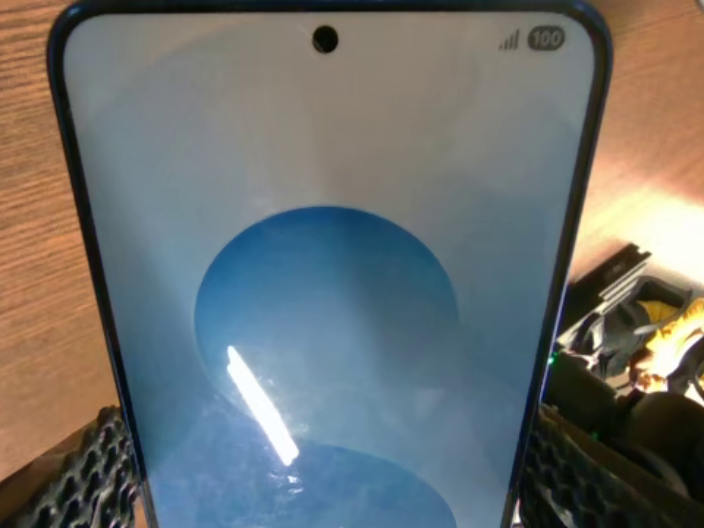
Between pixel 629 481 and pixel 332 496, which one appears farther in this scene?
pixel 332 496

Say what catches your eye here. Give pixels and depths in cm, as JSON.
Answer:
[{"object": "phone", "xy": [324, 220], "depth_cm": 7.4}]

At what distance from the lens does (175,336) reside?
0.080m

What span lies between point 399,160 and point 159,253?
0.040 metres

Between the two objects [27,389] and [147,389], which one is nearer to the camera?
[147,389]

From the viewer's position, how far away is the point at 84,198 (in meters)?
0.071

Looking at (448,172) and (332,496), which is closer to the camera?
(448,172)

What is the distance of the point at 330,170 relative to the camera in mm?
71

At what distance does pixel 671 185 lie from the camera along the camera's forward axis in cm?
48.4

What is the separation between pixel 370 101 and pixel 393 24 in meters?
0.010

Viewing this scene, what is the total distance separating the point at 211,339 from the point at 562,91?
0.066 meters

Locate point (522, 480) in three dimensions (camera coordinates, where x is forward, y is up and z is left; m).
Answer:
(0.092, -0.042, -0.033)

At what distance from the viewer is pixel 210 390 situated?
84mm

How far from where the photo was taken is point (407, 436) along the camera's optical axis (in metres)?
0.089

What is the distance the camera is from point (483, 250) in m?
0.075

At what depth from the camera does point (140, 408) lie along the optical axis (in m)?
0.085

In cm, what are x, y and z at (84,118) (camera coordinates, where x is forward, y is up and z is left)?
(6.7, 2.1, 3.9)
